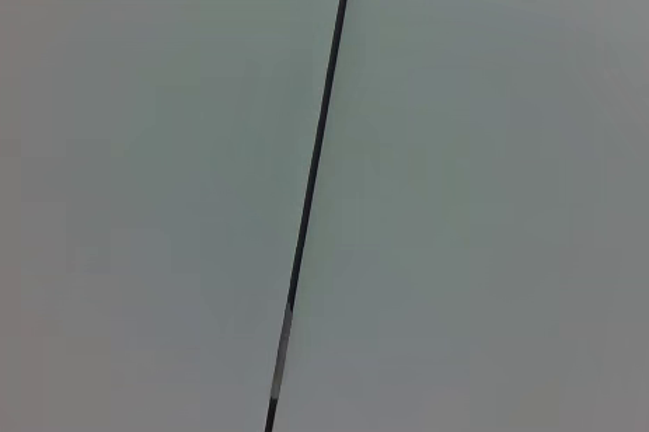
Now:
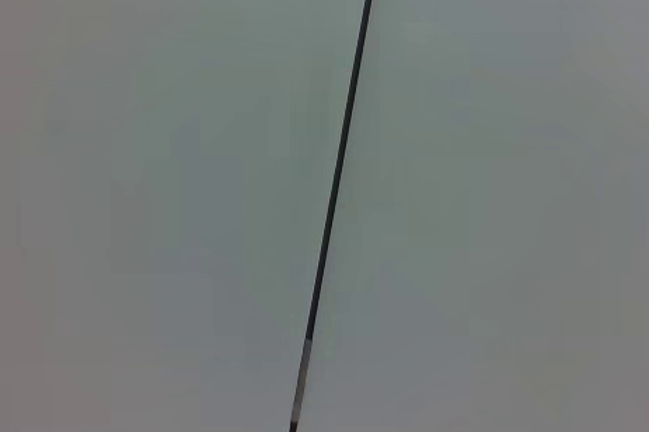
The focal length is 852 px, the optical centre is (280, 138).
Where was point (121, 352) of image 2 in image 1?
[80, 324]
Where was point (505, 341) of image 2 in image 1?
[504, 306]
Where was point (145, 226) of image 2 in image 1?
[105, 183]
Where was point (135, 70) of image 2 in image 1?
[92, 7]
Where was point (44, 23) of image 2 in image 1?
out of view
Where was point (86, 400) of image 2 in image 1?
[41, 377]
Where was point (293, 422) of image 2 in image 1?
[273, 399]
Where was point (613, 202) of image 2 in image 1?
[622, 154]
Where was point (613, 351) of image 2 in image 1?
[621, 316]
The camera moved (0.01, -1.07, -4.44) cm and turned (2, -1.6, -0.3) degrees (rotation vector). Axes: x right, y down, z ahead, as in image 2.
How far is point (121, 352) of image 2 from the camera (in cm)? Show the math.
Same point in image 1: (80, 324)
Lens distortion: small
Corrected for the turn = (80, 324) rotated by (-2, 1.6, 0.3) degrees = (102, 353)
Shift in x = 102 − 121 = -19 px
Pixels from centre = 102 − 280 = -178 px
Depth = (focal length × move right − pixels from centre × move ahead) / shift = (852 × 0.01 − (-178) × (-4.44)) / (-19) = (8.52 − 790.32) / (-19) = -781.8 / (-19) = 41.1 cm
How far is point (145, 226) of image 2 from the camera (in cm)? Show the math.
Same point in image 1: (105, 183)
Lens distortion: small
Corrected for the turn = (105, 183) rotated by (-2, 1.6, 0.3) degrees = (129, 212)
Shift in x = 129 − 145 = -16 px
Pixels from centre = 129 − 280 = -151 px
Depth = (focal length × move right − pixels from centre × move ahead) / shift = (852 × 0.01 − (-151) × (-4.44)) / (-16) = (8.52 − 670.44) / (-16) = -661.92 / (-16) = 41.4 cm
